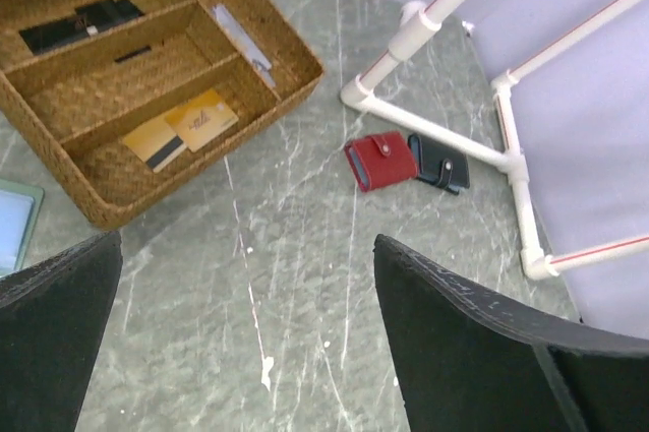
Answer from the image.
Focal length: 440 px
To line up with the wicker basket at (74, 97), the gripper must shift left.
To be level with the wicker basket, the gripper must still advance 11.9 inches.
